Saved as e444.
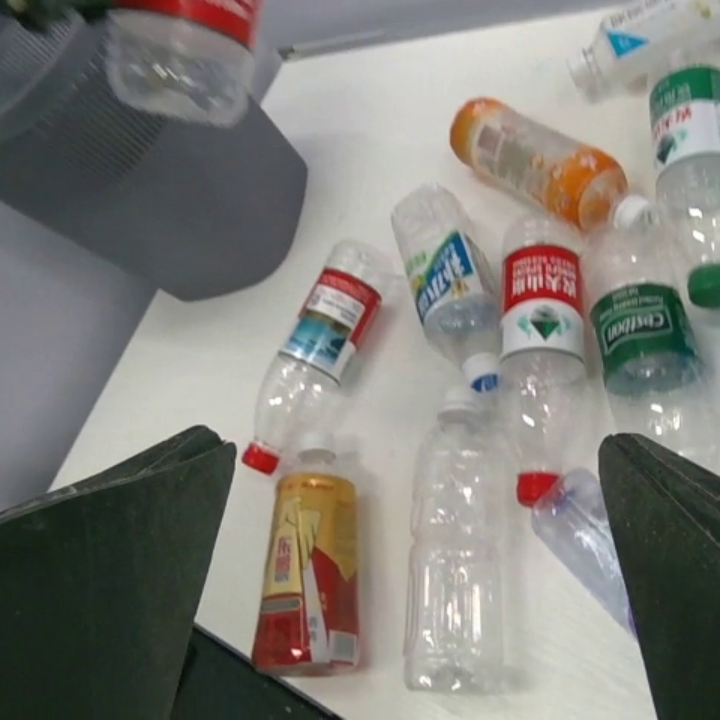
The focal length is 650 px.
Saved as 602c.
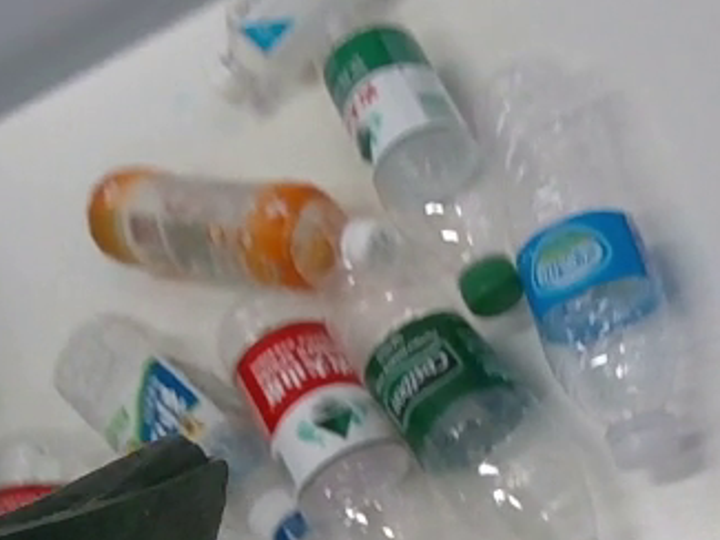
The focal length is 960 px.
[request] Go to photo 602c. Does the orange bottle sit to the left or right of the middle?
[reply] left
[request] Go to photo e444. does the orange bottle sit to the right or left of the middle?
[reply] right
